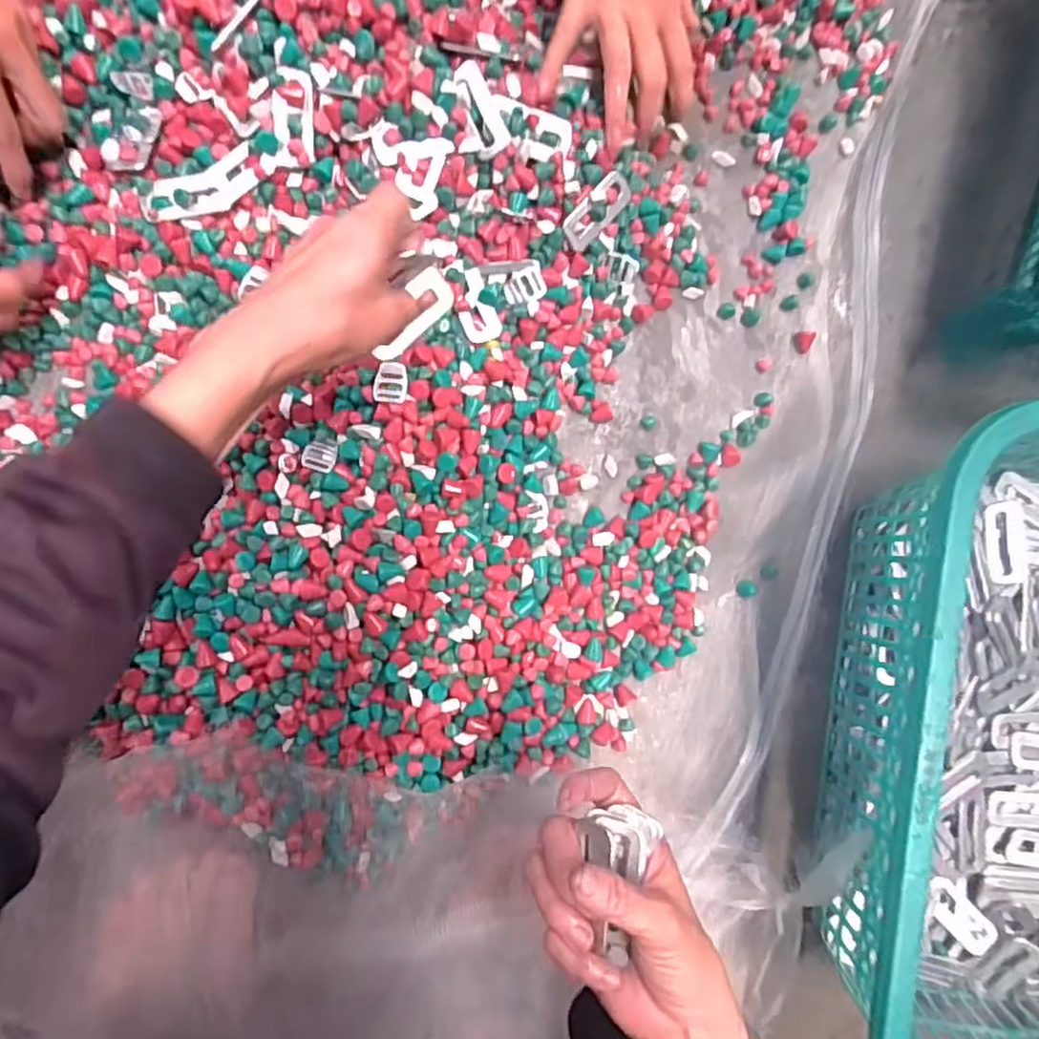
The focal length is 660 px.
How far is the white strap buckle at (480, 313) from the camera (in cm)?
48.1
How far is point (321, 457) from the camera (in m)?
0.454
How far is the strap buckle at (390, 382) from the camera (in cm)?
45.3
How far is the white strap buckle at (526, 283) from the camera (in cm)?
48.1
